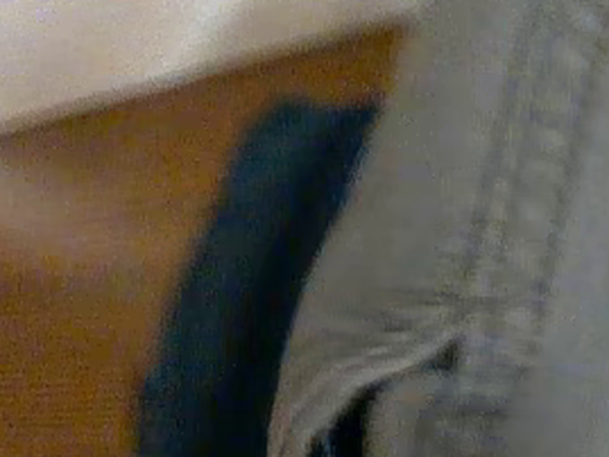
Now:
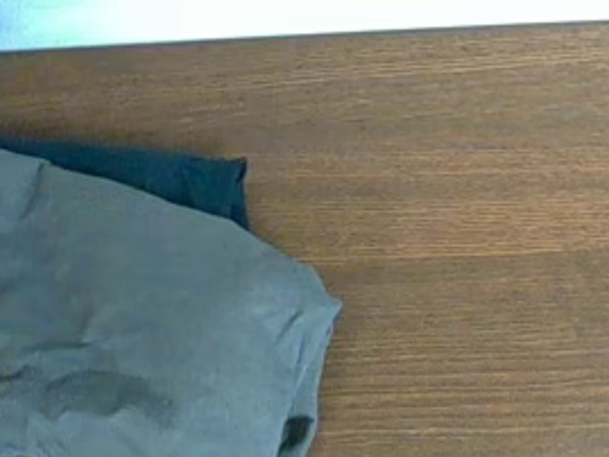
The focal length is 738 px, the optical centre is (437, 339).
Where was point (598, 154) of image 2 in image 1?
out of view
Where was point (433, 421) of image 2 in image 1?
out of view
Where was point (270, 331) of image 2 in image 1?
out of view
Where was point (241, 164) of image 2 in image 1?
out of view
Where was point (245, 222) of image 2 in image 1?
out of view
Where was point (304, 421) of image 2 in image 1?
out of view
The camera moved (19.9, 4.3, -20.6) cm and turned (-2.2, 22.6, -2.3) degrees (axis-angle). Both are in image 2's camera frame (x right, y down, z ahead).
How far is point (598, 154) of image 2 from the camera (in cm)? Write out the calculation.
In image 1: out of view, so can't triangulate
Depth by eye ≈ 44.8 cm
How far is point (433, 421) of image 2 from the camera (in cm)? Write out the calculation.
In image 1: out of view, so can't triangulate
Depth by eye ≈ 41.5 cm
